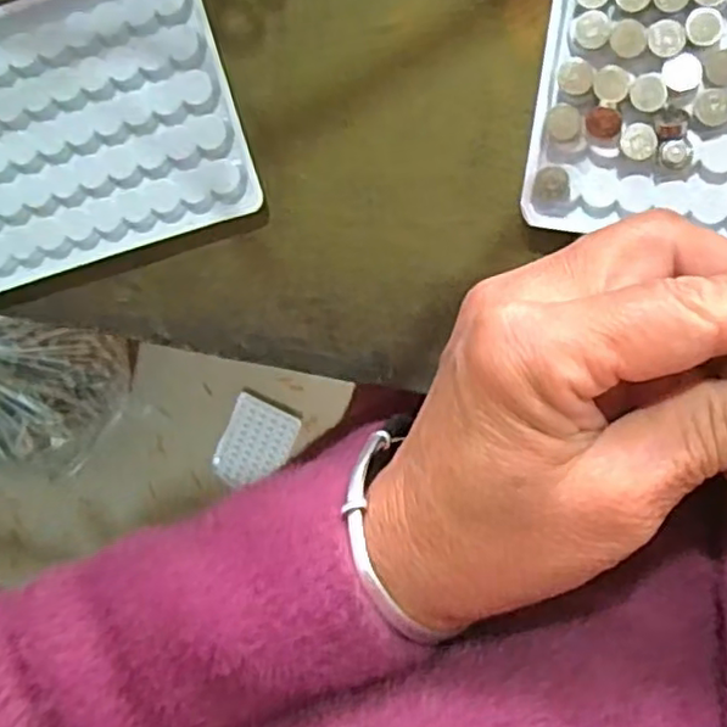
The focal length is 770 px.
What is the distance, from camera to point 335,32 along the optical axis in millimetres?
257

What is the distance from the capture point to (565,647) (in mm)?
222

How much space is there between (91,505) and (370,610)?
3.565ft

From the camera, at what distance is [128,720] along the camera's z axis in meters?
0.237

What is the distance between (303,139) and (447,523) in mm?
147

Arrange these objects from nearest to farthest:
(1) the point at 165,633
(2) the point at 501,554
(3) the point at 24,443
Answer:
(2) the point at 501,554
(1) the point at 165,633
(3) the point at 24,443

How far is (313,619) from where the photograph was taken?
210mm

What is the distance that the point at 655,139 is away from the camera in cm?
22.1

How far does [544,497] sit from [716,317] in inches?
2.31

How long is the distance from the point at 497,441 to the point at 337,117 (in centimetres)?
14.0

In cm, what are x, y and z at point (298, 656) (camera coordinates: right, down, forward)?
(-1.6, 7.7, 21.3)

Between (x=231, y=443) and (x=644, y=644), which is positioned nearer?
(x=644, y=644)

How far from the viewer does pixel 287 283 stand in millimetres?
279

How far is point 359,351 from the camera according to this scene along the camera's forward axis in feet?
0.905

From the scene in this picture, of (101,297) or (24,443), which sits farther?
(24,443)

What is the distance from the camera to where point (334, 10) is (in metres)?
0.256

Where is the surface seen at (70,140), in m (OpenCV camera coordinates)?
(-0.104, -0.081, 0.285)

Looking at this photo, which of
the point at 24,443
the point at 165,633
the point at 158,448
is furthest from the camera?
the point at 158,448

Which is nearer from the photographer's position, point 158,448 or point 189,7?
point 189,7

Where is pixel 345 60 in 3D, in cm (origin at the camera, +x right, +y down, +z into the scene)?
(-0.6, -10.4, 25.8)

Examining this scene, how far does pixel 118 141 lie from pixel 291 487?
0.463ft

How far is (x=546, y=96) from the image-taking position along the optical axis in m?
0.230
